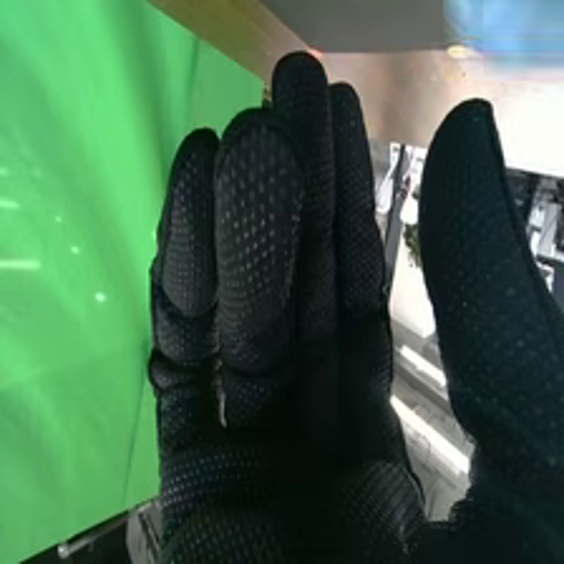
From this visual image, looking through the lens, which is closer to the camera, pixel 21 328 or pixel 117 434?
pixel 21 328

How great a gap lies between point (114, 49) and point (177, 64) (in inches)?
8.22

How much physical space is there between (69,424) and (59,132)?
57.8 cm

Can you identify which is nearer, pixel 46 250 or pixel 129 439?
pixel 46 250

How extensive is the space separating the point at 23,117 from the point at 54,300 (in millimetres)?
321

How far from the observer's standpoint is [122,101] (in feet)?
3.109

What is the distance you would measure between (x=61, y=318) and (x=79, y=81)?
0.436 m

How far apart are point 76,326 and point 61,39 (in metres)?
0.514

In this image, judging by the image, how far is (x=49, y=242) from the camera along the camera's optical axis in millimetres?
879

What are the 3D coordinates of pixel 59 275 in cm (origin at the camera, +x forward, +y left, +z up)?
(91.3, 73.1, 0.8)

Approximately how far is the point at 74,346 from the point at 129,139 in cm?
44.8

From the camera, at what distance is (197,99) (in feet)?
3.712

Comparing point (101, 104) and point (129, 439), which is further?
point (129, 439)

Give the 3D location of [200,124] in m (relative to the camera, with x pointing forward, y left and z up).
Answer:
(1.154, 0.344, 0.356)

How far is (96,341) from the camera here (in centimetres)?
103.0

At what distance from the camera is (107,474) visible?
114.9 centimetres

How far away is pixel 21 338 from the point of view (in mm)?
874

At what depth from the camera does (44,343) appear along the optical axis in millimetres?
918

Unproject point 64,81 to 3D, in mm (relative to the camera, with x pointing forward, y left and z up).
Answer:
(836, 655, 332)

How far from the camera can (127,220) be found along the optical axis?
1.026 m

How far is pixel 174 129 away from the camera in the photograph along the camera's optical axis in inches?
42.62
